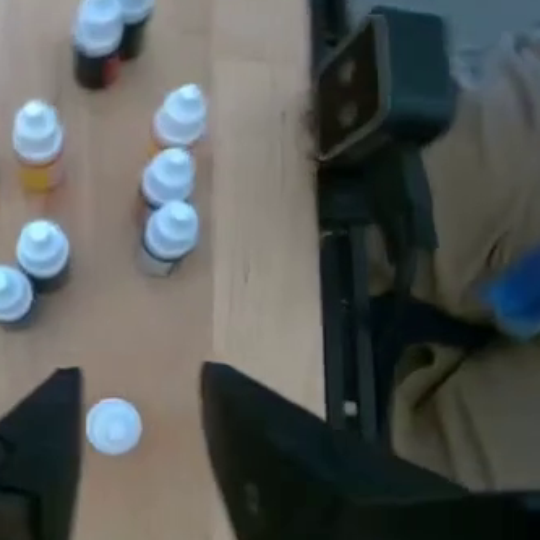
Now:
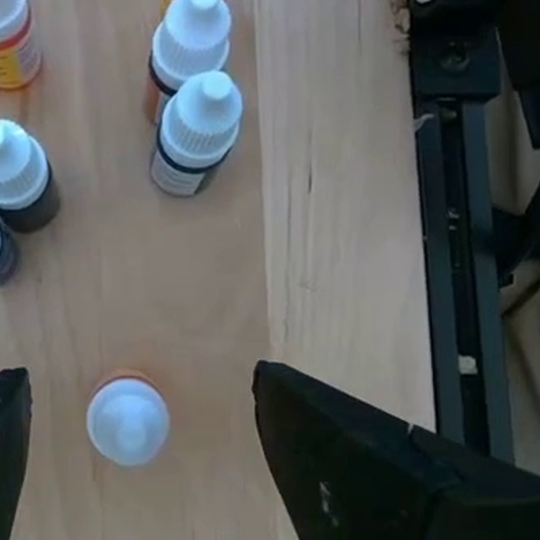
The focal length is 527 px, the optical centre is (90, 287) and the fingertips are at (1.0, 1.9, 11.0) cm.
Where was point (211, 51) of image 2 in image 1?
[181, 188]
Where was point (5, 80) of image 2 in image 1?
[37, 186]
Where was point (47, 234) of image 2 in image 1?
[59, 296]
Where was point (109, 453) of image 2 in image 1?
[100, 444]
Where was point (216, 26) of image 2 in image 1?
[184, 175]
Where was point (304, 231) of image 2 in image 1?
[241, 307]
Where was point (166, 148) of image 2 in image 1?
[147, 244]
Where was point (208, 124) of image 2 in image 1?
[176, 233]
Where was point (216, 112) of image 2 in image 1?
[182, 228]
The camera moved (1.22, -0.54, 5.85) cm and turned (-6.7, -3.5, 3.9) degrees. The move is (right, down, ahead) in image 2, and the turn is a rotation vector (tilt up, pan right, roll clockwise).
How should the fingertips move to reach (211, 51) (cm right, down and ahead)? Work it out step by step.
Same point in image 1: (181, 188)
Lens distortion: small
Without the rotation = (181, 188) rotated by (6.7, 3.5, -3.9) degrees = (208, 113)
Disparity in y = 113 - 51 = 62 px
Pixels from centre = 113 - 287 = -174 px
Depth = (focal length * move down - pixels from centre * move ahead) / disparity = (527 * (-0.54) - (-174) * 5.85) / 62 = (-284.58 - (-1017.9)) / 62 = 733.32 / 62 = 11.8 cm
Right of the camera = (x - centre x) * depth / focal length = (211 - 90) * 11.8 / 527 = 2.7 cm
Down from the camera = (y - centre y) * depth / focal length = (51 - 287) * 11.8 / 527 = -5.3 cm
Offset = (right, down, depth) - fingertips = (2.7, -5.3, 11.8) - (1.0, 1.9, 11.0) = (1.7, -7.2, 0.8) cm
Is that point where the fingertips would close? no
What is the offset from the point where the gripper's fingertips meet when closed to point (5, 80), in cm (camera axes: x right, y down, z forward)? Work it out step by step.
Same point in image 1: (37, 186)
Lens distortion: small
Without the rotation = (37, 186) rotated by (6.7, 3.5, -3.9) degrees = (59, 124)
Disparity in x = 59 - 5 = 54 px
Pixels from centre = 59 - 90 = -31 px
Depth = (focal length * move right - pixels from centre * move ahead) / disparity = (527 * 1.22 - (-31) * 5.85) / 54 = (642.94 - (-181.35)) / 54 = 824.29 / 54 = 15.3 cm
Right of the camera = (x - centre x) * depth / focal length = (5 - 90) * 15.3 / 527 = -2.5 cm
Down from the camera = (y - centre y) * depth / focal length = (80 - 287) * 15.3 / 527 = -6.0 cm
Offset = (right, down, depth) - fingertips = (-2.5, -6.0, 15.3) - (1.0, 1.9, 11.0) = (-3.5, -7.9, 4.3) cm
Is that point where the fingertips would close? no
